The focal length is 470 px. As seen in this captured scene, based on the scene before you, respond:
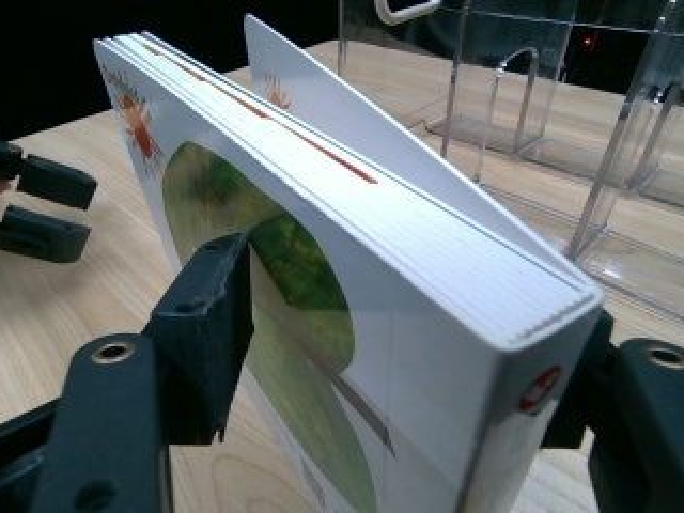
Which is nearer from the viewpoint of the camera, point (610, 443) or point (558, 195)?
point (610, 443)

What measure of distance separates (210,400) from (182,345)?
1.1cm

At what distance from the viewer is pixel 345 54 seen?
27.8 cm

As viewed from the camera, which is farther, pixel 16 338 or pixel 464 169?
pixel 464 169

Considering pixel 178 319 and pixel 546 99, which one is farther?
pixel 546 99

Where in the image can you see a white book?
(340, 311)

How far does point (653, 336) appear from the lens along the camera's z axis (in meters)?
0.210

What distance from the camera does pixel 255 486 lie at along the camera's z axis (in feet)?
0.528

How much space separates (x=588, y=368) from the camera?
7.7 cm

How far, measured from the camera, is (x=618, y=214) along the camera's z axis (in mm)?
283

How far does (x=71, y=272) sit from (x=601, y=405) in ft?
0.871

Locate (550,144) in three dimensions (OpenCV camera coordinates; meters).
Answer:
(0.157, -0.085, 0.357)

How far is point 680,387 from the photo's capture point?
6.4 cm

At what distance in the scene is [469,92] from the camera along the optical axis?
250 millimetres

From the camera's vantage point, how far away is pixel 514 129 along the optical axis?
369 mm

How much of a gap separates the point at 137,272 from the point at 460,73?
20.2cm

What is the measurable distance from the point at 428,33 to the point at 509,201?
0.446 feet

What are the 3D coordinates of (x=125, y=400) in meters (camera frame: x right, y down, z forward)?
(-0.027, 0.018, 0.057)
